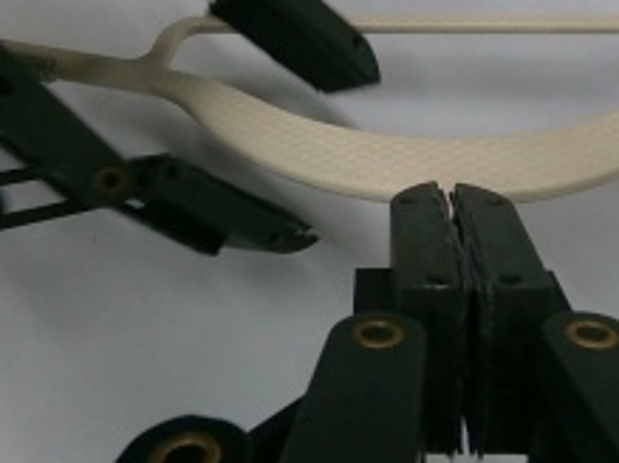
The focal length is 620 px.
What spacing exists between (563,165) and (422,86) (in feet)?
0.250

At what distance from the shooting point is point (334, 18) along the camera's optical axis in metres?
0.149

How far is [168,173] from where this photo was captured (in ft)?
0.431

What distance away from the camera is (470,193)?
3.83 inches

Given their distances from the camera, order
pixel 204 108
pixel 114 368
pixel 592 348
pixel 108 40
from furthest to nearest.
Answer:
pixel 108 40
pixel 114 368
pixel 204 108
pixel 592 348

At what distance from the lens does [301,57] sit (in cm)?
15.6

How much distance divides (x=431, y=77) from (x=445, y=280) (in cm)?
11.6

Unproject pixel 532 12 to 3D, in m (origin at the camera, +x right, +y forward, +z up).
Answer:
(0.070, 0.181, 0.069)

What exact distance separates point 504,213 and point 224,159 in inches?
4.10

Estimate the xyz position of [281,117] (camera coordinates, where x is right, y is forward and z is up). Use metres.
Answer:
(-0.005, 0.126, 0.023)

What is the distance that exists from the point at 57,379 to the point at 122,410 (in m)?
0.019

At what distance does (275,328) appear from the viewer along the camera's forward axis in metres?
0.157

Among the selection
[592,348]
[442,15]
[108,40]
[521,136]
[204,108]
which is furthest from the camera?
[108,40]

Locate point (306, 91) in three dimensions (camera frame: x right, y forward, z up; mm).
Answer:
(0, 184, 42)

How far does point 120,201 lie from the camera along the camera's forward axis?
12.9cm

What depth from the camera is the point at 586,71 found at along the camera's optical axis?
16.9cm

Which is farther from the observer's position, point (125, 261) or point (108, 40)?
point (108, 40)

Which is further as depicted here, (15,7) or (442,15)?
(15,7)

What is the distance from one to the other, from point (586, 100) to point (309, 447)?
0.484 feet

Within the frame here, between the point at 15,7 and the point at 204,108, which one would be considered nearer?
the point at 204,108

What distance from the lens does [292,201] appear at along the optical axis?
0.170m

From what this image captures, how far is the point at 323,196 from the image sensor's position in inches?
6.67

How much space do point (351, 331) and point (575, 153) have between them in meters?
0.066
